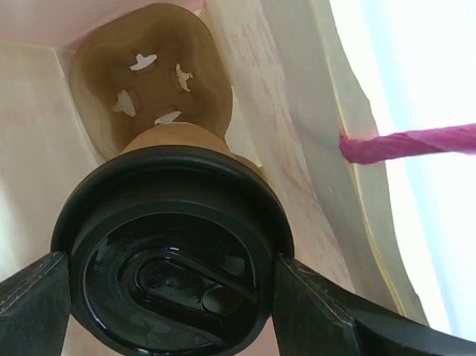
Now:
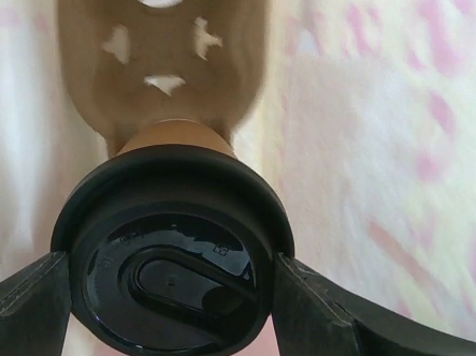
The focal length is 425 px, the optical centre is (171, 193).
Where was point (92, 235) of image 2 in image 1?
moved
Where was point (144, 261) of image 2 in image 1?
moved
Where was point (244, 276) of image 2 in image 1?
moved
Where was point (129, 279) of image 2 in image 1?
moved
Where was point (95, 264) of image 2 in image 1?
moved
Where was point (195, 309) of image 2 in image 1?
moved
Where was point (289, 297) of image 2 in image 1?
on the gripper
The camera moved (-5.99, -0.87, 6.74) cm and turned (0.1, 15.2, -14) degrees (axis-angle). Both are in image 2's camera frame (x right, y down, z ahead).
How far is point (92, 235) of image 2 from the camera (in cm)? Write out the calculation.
Match in image 1: it moved, so can't triangulate
Depth ~ 13.0 cm
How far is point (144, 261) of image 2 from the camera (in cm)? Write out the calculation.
Match in image 1: it moved, so can't triangulate
Depth ~ 13.5 cm
